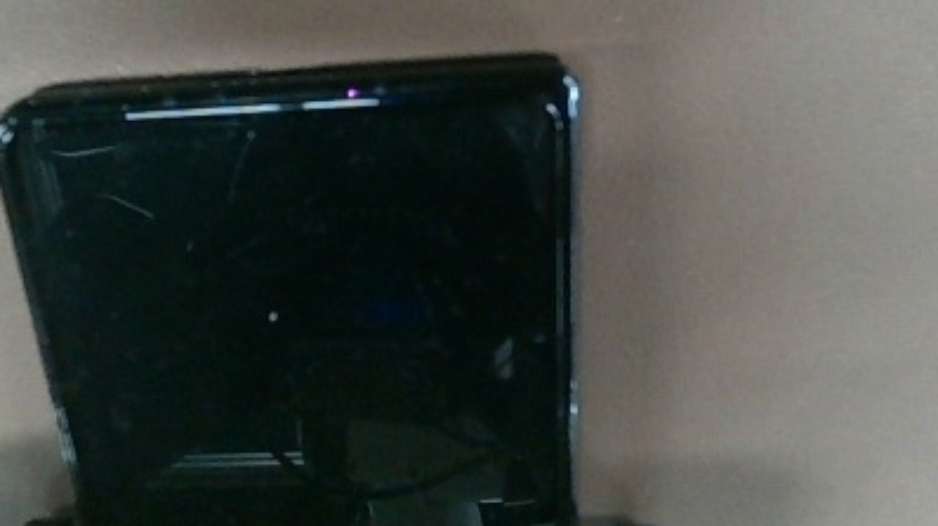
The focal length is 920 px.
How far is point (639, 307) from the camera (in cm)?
12.9
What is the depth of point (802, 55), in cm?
11.5
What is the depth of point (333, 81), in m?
0.108
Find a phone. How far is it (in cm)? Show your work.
Location: (298, 279)
Endpoints: (57, 415), (573, 415)
Apparent span = 573 - 57 = 516 px
Real span ~ 7.0 cm
Depth = focal length * real span / apparent span = 920 * 7.0 / 516 = 12.5 cm
